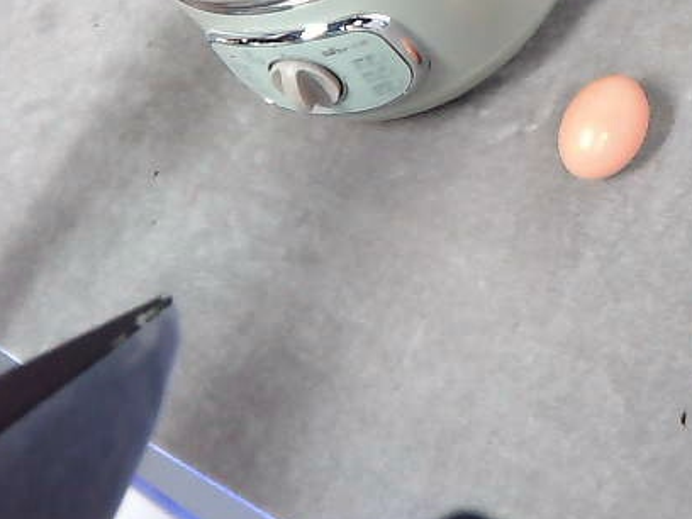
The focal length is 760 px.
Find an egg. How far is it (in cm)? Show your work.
Pixel: (604, 121)
Edges: (603, 77), (603, 177)
Apparent size = 177 - 77 = 100 px
Actual size ≈ 5.3 cm
Depth = focal length × actual size / apparent size = 760 × 5.3 / 100 = 40.3 cm
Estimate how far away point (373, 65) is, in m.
0.394
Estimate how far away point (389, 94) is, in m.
0.414
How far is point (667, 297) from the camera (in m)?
0.376
